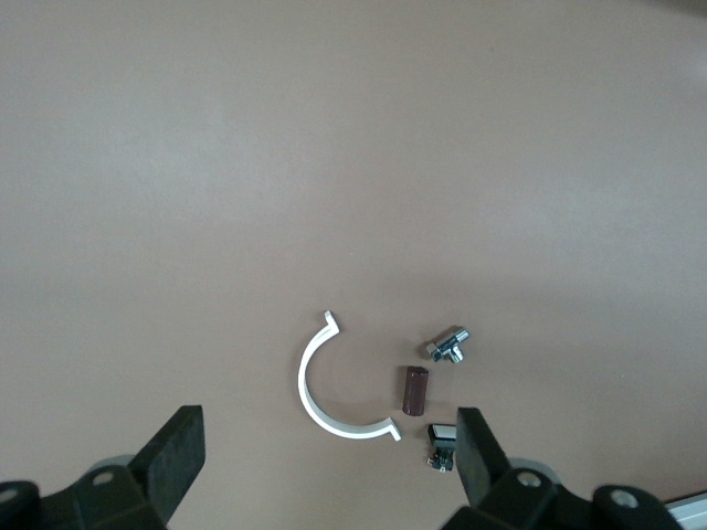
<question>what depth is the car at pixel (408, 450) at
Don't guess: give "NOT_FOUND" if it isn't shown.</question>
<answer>NOT_FOUND</answer>
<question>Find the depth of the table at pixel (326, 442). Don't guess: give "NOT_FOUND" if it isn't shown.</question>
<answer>Around 23.6 in</answer>
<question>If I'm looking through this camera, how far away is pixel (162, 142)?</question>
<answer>Around 21.3 in</answer>
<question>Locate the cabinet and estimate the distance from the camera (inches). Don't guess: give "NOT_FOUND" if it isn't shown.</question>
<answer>NOT_FOUND</answer>
